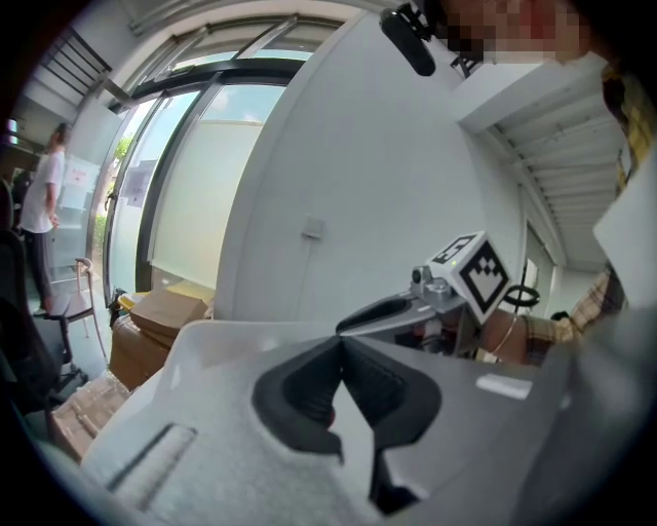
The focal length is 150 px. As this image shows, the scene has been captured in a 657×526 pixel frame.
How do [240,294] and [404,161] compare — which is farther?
[404,161]

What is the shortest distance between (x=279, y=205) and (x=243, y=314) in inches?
20.57

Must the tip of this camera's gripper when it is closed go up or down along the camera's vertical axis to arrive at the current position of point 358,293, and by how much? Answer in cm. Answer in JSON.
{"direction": "down", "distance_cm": 10.0}

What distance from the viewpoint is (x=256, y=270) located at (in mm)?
636

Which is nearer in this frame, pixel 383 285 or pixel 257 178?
pixel 257 178

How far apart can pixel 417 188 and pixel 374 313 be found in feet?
2.711

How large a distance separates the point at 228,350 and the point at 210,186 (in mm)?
1137

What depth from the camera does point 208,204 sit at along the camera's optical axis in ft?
2.816

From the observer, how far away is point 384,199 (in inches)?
28.08

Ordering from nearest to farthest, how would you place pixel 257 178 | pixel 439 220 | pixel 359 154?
1. pixel 257 178
2. pixel 359 154
3. pixel 439 220

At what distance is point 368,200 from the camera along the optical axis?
2.302 ft

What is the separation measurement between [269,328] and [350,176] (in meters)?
0.703

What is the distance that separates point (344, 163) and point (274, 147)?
344 millimetres

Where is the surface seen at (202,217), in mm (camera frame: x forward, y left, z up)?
(859, 910, 305)

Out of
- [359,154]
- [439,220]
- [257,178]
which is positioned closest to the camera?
[257,178]

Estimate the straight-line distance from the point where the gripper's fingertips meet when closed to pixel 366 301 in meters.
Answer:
0.652

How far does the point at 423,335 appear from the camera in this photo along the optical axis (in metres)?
0.126

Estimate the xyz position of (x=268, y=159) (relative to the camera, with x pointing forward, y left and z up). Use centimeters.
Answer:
(60.5, 30.2, 46.8)

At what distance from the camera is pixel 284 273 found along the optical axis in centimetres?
65.9

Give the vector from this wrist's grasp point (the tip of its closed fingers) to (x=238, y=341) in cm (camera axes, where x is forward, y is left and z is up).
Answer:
(14.0, 19.2, -10.2)

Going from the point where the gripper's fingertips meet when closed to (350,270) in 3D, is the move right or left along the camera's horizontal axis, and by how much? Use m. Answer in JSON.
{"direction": "right", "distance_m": 0.068}

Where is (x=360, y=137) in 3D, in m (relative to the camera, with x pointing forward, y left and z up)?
(0.671, -0.139, 0.647)

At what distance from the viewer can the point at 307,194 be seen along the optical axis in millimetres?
656

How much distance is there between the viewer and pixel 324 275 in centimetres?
68.9

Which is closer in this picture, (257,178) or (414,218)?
(257,178)

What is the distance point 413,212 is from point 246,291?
90.5 centimetres

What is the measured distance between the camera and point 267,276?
2.121 ft
